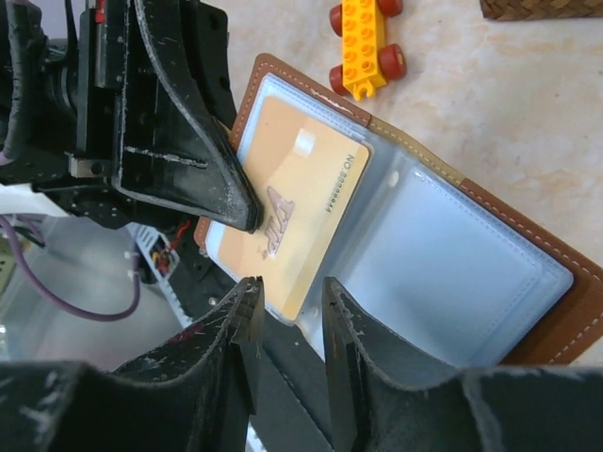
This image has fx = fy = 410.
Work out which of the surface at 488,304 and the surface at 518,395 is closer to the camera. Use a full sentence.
Depth-wise, of the surface at 488,304 and the surface at 518,395, the nearer is the surface at 518,395.
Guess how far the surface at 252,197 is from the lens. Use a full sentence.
The depth of the surface at 252,197 is 17.9 cm.
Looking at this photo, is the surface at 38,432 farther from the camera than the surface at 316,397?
nope
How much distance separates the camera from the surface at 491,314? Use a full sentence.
Measured from the camera, the surface at 491,314 is 13.4 cm away.
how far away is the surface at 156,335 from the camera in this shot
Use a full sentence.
The z-distance from the camera to the surface at 156,335 is 45.3 cm.
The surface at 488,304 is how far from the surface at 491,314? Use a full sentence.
The Euclidean distance from the surface at 491,314 to the surface at 488,304 measures 0.3 cm.
